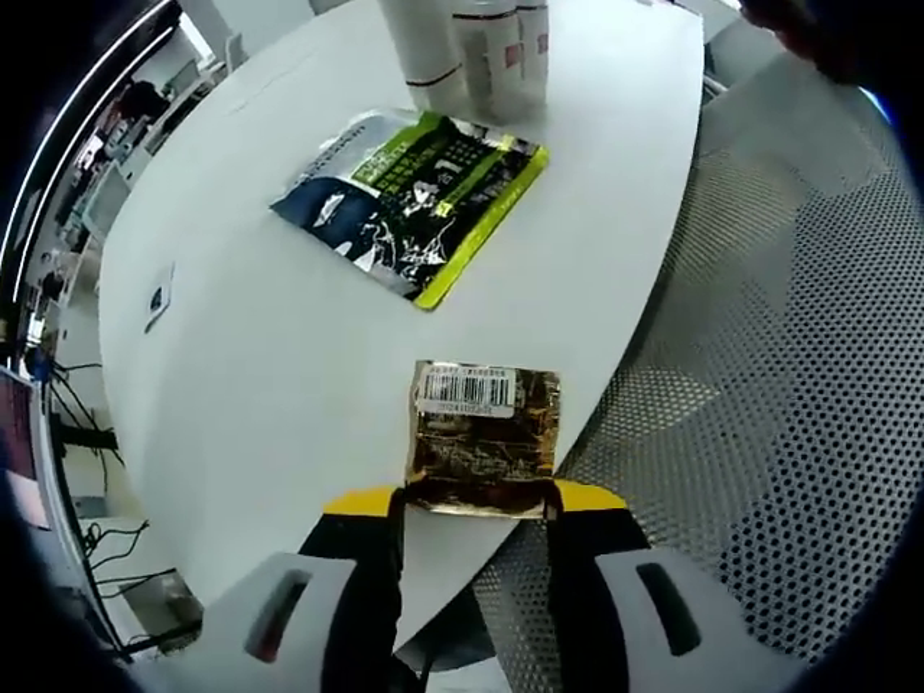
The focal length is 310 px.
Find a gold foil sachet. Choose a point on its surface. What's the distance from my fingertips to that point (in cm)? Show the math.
Where the fingertips would meet: pixel (461, 464), depth ≈ 12.4 cm
Gold foil sachet: pixel (482, 419), depth ≈ 11.9 cm
Forward = object depth − fingertip depth = 11.9 − 12.4 = -0.5 cm
Right of the fingertips ≈ 0.9 cm
Down from the fingertips ≈ -2.2 cm
Total distance = √(forward² + right² + down²) = √((-0.5)² + 0.9² + (-2.2)²) = 2.4 cm
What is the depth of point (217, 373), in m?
0.149
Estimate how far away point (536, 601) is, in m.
0.092
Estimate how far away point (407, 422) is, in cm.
12.9
